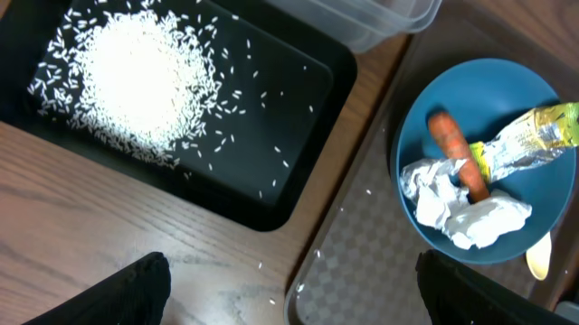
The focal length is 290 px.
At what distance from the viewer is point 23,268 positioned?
0.269 m

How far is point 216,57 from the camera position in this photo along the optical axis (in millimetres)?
286

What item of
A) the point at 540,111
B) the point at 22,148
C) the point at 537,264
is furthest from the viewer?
the point at 537,264

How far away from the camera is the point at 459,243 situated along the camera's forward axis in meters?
0.276

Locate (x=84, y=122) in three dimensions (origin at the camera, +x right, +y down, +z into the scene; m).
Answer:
(-0.192, -0.038, 0.269)

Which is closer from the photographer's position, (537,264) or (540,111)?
(540,111)

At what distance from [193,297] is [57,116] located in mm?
215

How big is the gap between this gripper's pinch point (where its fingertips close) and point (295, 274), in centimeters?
23.2

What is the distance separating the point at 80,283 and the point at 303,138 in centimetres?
25.8

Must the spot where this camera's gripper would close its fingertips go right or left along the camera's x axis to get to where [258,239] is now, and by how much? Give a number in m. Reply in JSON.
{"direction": "left", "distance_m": 0.033}

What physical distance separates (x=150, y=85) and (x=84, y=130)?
7.3cm

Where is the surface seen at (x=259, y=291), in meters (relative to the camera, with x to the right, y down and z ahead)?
(-0.034, 0.134, 0.307)

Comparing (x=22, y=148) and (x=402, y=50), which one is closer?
(x=22, y=148)

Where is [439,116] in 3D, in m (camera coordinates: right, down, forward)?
(0.153, -0.049, 0.303)

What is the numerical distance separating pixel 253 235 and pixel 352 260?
11.1 centimetres

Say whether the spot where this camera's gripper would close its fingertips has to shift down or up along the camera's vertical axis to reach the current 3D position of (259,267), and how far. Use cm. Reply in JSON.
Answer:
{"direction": "down", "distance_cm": 7.5}

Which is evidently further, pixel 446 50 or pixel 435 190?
pixel 446 50

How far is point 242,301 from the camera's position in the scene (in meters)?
0.304

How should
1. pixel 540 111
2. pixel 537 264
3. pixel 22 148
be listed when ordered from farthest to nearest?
pixel 537 264 → pixel 540 111 → pixel 22 148

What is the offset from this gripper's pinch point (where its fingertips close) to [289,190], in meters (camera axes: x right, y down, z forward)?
(-0.001, -0.006, 0.200)

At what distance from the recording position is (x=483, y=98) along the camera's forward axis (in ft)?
1.059

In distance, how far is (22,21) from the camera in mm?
235

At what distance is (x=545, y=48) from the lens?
0.351m

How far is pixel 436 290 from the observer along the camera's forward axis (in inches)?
3.38

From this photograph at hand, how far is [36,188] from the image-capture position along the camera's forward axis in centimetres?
26.7

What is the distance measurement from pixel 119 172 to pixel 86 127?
0.167 ft

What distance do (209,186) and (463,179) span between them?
26.8 cm
